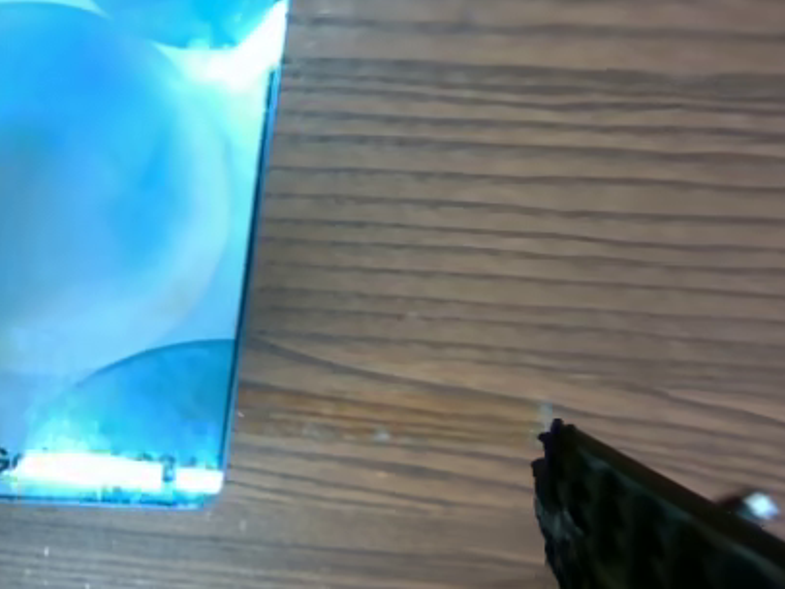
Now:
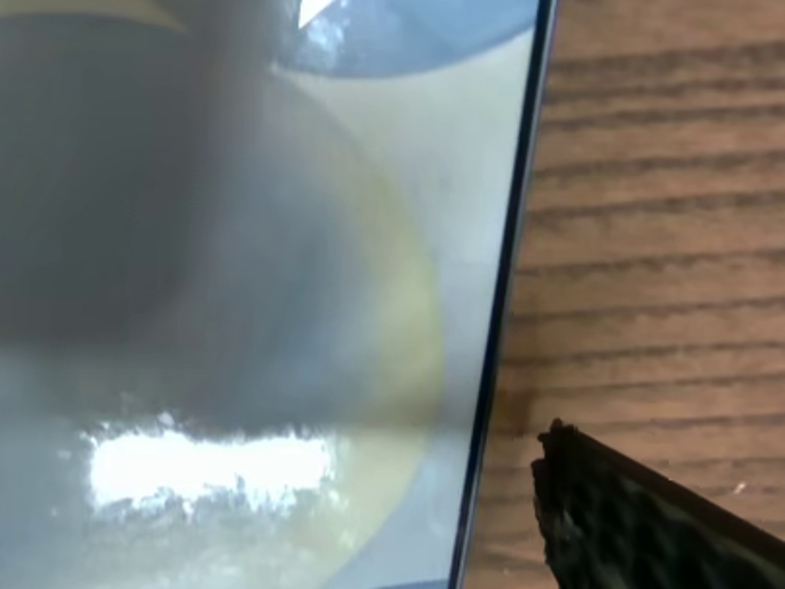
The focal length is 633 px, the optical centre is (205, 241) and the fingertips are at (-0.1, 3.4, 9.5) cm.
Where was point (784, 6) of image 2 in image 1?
[411, 43]
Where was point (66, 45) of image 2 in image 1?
[53, 19]
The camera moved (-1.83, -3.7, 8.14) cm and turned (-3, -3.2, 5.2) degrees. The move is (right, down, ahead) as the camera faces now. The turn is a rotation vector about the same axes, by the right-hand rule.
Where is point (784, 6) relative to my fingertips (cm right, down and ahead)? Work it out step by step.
Match in image 1: (411, 43)
Lens distortion: small
Without the rotation = (411, 43) rotated by (3, 3.2, -5.2) degrees = (434, -19)
Shift in x = 434 - 784 = -350 px
Pixels from centre = 434 - 205 = 229 px
Depth = (focal length * move right - pixels from centre * move ahead) / shift = (633 * (-1.83) - 229 * 8.14) / (-350) = (-1158.39 - 1864.06) / (-350) = -3022.45 / (-350) = 8.6 cm
Right of the camera = (x - centre x) * depth / focal length = (784 - 205) * 8.6 / 633 = 7.9 cm
Down from the camera = (y - centre y) * depth / focal length = (6 - 241) * 8.6 / 633 = -3.2 cm
From the fingertips = (right, down, depth) - fingertips = (7.9, -3.2, 8.6) - (-0.1, 3.4, 9.5) = (8.0, -6.6, -0.9) cm
Between the fingers? no
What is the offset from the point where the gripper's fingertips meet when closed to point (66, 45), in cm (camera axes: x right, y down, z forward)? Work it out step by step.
Match in image 1: (53, 19)
Lens distortion: small
Without the rotation = (53, 19) rotated by (3, 3.2, -5.2) degrees = (66, -2)
Shift in y = -2 - 45 = -47 px
Pixels from centre = -2 - 241 = -243 px
Depth = (focal length * move down - pixels from centre * move ahead) / shift = (633 * (-3.7) - (-243) * 8.14) / (-47) = (-2342.1 - (-1978.02)) / (-47) = -364.08 / (-47) = 7.7 cm
Right of the camera = (x - centre x) * depth / focal length = (66 - 205) * 7.7 / 633 = -1.7 cm
Down from the camera = (y - centre y) * depth / focal length = (45 - 241) * 7.7 / 633 = -2.4 cm
From the fingertips = (right, down, depth) - fingertips = (-1.7, -2.4, 7.7) - (-0.1, 3.4, 9.5) = (-1.6, -5.8, -1.8) cm
Between the fingers? no
